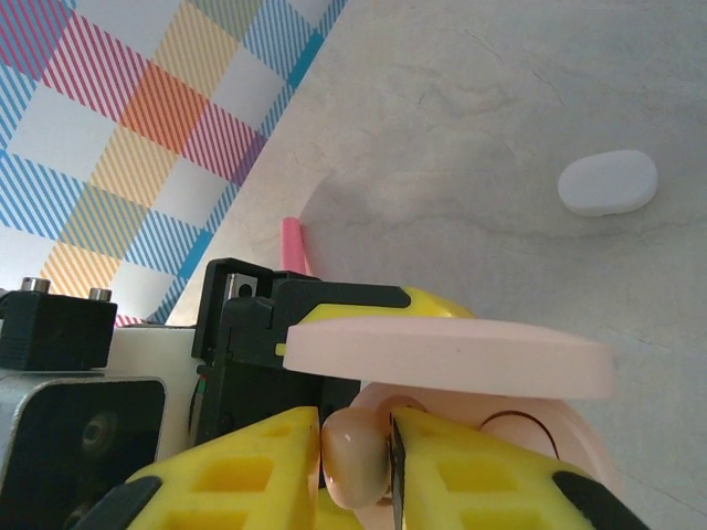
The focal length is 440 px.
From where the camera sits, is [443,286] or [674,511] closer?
[674,511]

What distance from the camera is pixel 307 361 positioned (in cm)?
7.3

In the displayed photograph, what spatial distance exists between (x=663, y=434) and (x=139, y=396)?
292 mm

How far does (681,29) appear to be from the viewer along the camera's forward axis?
12.41 inches

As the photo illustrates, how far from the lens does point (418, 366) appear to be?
0.062 meters

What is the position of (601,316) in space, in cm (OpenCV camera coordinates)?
(17.3, 3.4, 29.4)

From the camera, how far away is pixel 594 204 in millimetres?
295

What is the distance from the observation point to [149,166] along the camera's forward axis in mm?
591

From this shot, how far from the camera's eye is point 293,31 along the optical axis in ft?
2.060

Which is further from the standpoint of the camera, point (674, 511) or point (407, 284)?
point (407, 284)

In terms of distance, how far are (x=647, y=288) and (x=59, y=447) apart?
0.322 meters

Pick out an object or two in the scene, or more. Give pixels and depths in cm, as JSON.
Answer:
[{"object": "glossy pale pink earbud", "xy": [354, 464], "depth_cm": 8.6}]

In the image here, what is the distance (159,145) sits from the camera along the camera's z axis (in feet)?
1.925

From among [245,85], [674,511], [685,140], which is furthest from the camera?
[245,85]

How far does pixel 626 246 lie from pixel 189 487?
0.322 m

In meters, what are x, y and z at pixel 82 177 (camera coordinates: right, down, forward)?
(-0.338, -0.114, 0.547)

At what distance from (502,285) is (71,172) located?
1.717 feet

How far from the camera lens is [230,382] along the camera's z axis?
0.130 m
